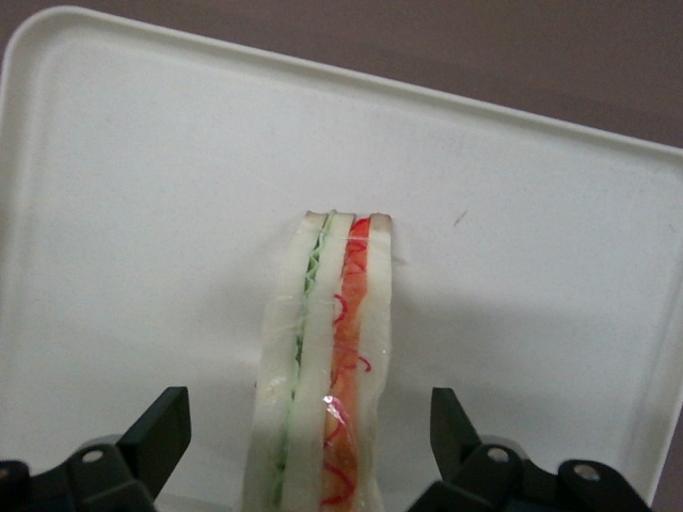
Where is the tray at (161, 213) relative to my fingertips, in my own frame? Report lengths in inches.
left by 3.4 inches, up by 2.6 inches, forward by 2.8 inches
Distance from the end of the fingers to the sandwich, please. Report lengths in inches.
1.1 inches
